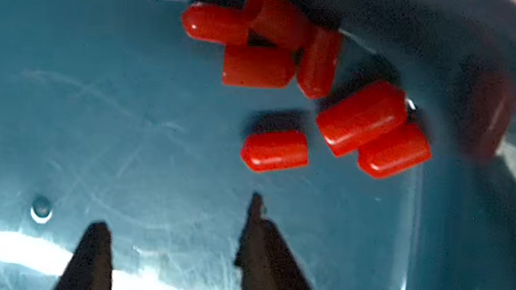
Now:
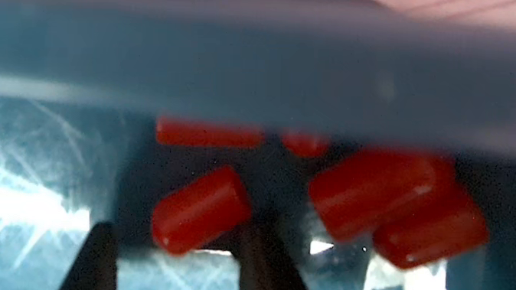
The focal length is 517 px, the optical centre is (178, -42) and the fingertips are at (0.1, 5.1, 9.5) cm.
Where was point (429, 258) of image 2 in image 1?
[394, 168]
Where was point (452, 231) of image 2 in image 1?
[407, 150]
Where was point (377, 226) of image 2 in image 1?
[360, 146]
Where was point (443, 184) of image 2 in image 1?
[399, 116]
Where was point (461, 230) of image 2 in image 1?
[412, 150]
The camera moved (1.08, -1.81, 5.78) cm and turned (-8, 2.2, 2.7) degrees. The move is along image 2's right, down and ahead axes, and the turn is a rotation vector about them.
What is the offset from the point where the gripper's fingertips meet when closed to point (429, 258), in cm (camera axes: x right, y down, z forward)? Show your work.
Same point in image 1: (394, 168)
Lens distortion: small
With the camera's turn undone = (394, 168) rotated by (8, -2.2, -2.7) degrees = (370, 76)
Parallax in y = 76 − 258 = -182 px
Pixels from centre = 76 − (-42) = 118 px
Depth = (focal length × move down − pixels from centre × move ahead) / parallax = (517 × (-1.81) − 118 × 5.78) / (-182) = (-935.77 − 682.04) / (-182) = -1617.81 / (-182) = 8.9 cm
Right of the camera ≈ 4.3 cm
Down from the camera ≈ 4.8 cm
From the fingertips = (right, down, depth) − fingertips = (4.3, 4.8, 8.9) − (0.1, 5.1, 9.5) = (4.2, -0.3, -0.6) cm
Would closing now pinch that exact spot? maybe
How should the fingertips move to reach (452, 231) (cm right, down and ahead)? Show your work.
Same point in image 1: (407, 150)
Lens distortion: small
With the camera's turn undone = (407, 150) rotated by (8, -2.2, -2.7) degrees = (382, 59)
Parallax in y = 59 − 231 = -172 px
Pixels from centre = 59 − (-42) = 101 px
Depth = (focal length × move down − pixels from centre × move ahead) / parallax = (517 × (-1.81) − 101 × 5.78) / (-172) = (-935.77 − 583.78) / (-172) = -1519.55 / (-172) = 8.8 cm
Right of the camera ≈ 4.7 cm
Down from the camera ≈ 4.4 cm
From the fingertips = (right, down, depth) − fingertips = (4.7, 4.4, 8.8) − (0.1, 5.1, 9.5) = (4.6, -0.7, -0.7) cm
Would closing now pinch that exact spot? maybe
